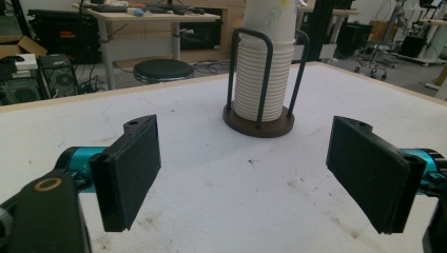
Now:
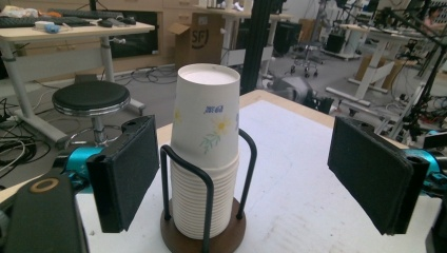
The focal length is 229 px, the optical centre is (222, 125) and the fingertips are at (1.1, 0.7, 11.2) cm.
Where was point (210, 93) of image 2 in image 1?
out of view
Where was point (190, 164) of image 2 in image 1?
[256, 32]
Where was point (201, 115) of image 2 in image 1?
out of view
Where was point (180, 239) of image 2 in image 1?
[238, 119]
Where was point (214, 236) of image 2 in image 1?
[266, 121]
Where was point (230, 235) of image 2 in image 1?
[280, 124]
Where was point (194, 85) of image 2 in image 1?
out of view
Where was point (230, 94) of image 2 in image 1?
out of view
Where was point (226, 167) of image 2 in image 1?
[284, 43]
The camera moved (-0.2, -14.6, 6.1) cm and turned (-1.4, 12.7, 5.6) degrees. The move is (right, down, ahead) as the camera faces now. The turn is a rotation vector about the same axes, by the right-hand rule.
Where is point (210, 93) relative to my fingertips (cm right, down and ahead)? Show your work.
Match in image 1: out of view, so can't triangulate
Estimated depth ≈ 17.7 cm
Right of the camera = (x − centre x) × depth ÷ focal length = (210 − 222) × 17.7 ÷ 229 = -0.9 cm
Down from the camera = (y − centre y) × depth ÷ focal length = (93 − 125) × 17.7 ÷ 229 = -2.5 cm
Offset = (right, down, depth) − fingertips = (-0.9, -2.5, 17.7) − (1.1, 0.7, 11.2) = (-2.0, -3.2, 6.5) cm
Between the fingers? no
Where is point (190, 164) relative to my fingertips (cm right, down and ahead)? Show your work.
Match in image 1: (256, 32)
Lens distortion: small
With the camera's turn undone = (256, 32) rotated by (1.4, -12.7, -5.6) degrees = (196, 25)
Shift in y = 25 − 164 = -139 px
Pixels from centre = 25 − 125 = -100 px
Depth = (focal length × move down − pixels from centre × move ahead) ÷ shift = (229 × (-14.6) − (-100) × 6.1) ÷ (-139) = (-3343.4 − (-610)) ÷ (-139) = -2733.4 ÷ (-139) = 19.7 cm
Right of the camera = (x − centre x) × depth ÷ focal length = (190 − 222) × 19.7 ÷ 229 = -2.8 cm
Down from the camera = (y − centre y) × depth ÷ focal length = (164 − 125) × 19.7 ÷ 229 = 3.4 cm
Offset = (right, down, depth) − fingertips = (-2.8, 3.4, 19.7) − (1.1, 0.7, 11.2) = (-3.9, 2.7, 8.5) cm
Between the fingers? no
